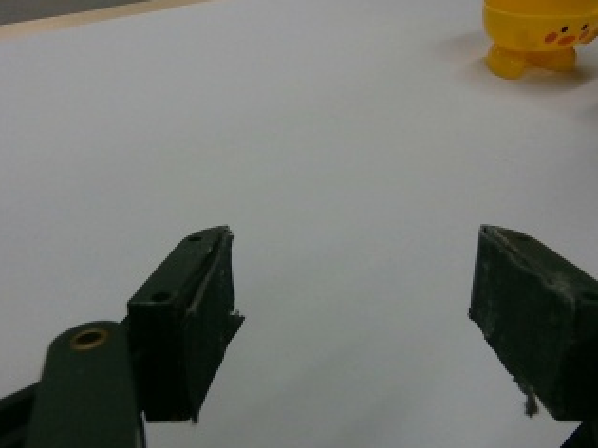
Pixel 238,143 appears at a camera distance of 0.306 meters.
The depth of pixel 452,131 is 0.321 meters.
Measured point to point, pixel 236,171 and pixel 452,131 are 0.173 meters apart.
